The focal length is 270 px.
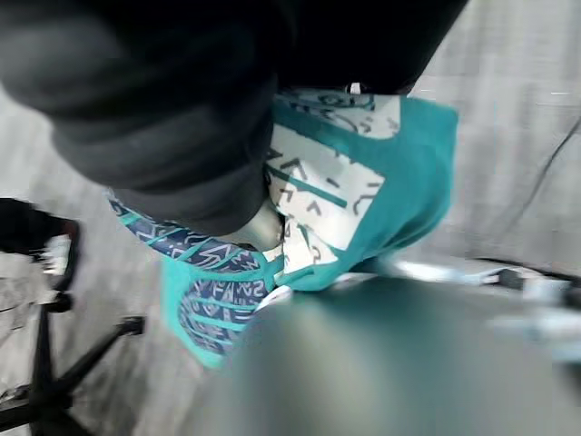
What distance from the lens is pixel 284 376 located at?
0.07m

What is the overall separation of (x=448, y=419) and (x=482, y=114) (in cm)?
76.3

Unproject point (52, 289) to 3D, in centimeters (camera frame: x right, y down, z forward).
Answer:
(-79.5, 20.9, 93.9)

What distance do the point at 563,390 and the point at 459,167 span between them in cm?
66.0

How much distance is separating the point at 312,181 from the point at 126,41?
67 millimetres

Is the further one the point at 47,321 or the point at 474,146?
the point at 47,321

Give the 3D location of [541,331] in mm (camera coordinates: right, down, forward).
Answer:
(127, 51, 132)

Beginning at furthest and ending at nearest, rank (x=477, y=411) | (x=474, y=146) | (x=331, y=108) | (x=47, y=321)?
(x=47, y=321) > (x=474, y=146) > (x=331, y=108) > (x=477, y=411)

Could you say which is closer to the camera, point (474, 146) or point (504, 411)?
point (504, 411)

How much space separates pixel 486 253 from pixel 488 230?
51 millimetres

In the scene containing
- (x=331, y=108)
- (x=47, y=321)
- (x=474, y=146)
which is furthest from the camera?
(x=47, y=321)

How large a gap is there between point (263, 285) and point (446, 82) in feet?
2.55

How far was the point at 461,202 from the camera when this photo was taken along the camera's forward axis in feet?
2.01

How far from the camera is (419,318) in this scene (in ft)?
0.29

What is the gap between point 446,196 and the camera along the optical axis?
0.11 metres

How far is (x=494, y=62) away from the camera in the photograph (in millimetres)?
636

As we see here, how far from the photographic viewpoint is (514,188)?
583 mm

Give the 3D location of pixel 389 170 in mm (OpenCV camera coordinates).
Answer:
(38, -21, 98)

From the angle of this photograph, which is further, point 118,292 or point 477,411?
point 118,292

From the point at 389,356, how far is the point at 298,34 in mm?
100

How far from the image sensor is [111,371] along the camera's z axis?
0.87 meters

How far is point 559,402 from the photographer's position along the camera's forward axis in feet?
0.24

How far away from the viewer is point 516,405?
0.07m
